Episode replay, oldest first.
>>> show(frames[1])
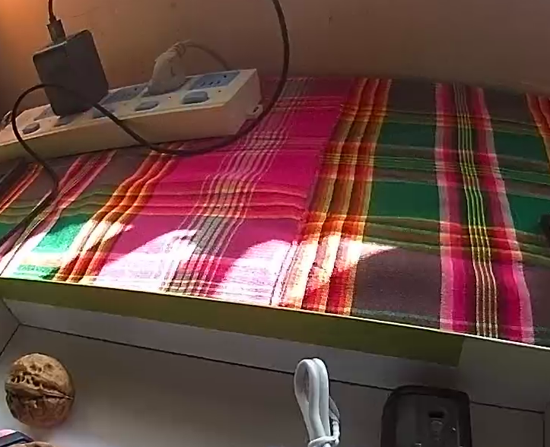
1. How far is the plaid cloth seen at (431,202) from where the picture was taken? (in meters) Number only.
0.24
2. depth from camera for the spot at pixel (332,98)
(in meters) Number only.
0.36
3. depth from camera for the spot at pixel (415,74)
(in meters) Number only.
0.38
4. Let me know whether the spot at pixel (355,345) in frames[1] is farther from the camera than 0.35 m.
No
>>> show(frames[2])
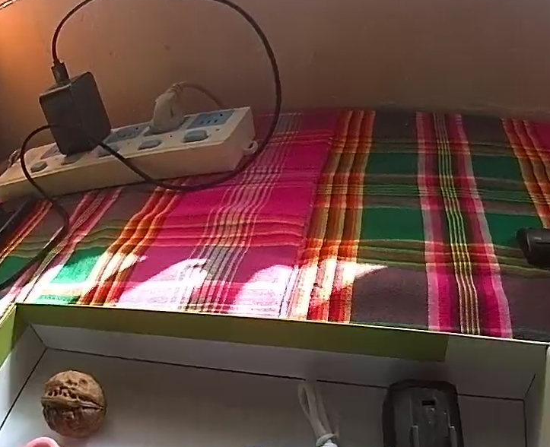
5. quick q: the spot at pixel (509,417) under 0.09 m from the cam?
No
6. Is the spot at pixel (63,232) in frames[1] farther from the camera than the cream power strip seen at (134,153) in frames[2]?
No
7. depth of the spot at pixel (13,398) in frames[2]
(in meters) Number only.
0.20
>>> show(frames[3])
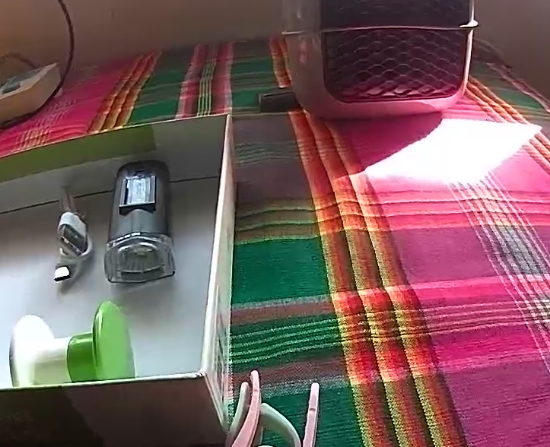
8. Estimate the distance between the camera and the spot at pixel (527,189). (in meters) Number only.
0.22
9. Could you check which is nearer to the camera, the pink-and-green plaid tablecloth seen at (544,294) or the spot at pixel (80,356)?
spot at pixel (80,356)
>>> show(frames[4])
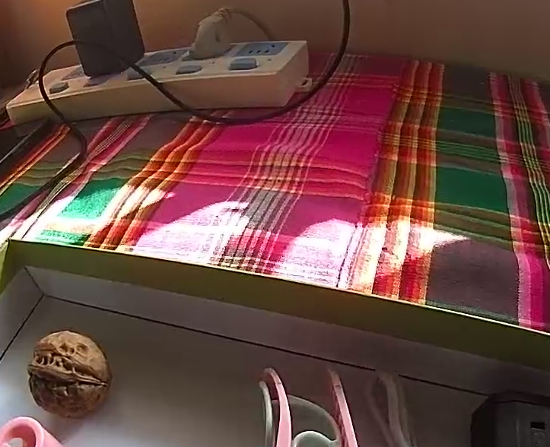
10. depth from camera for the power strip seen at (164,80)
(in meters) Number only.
0.31
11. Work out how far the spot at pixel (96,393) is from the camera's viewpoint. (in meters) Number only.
0.13
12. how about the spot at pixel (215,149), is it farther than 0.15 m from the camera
Yes
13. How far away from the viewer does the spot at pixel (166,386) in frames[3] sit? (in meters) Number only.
0.10
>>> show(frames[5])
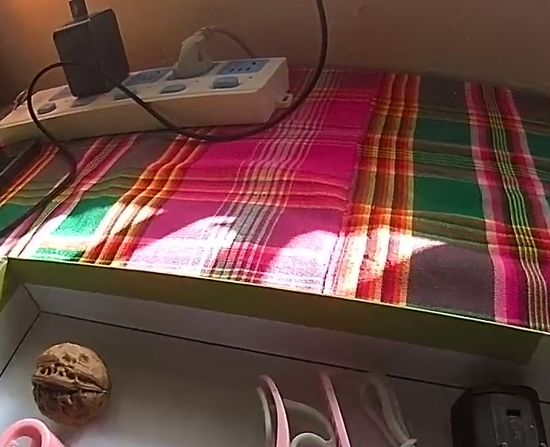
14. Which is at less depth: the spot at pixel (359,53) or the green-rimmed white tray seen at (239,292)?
green-rimmed white tray seen at (239,292)
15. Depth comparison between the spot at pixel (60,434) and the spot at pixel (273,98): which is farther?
spot at pixel (273,98)
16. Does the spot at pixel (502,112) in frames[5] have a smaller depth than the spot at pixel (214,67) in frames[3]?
Yes
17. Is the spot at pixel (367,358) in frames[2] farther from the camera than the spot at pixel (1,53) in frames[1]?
No
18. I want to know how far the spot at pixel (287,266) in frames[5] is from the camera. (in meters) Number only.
0.20
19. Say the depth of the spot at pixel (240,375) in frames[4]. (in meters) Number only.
0.15
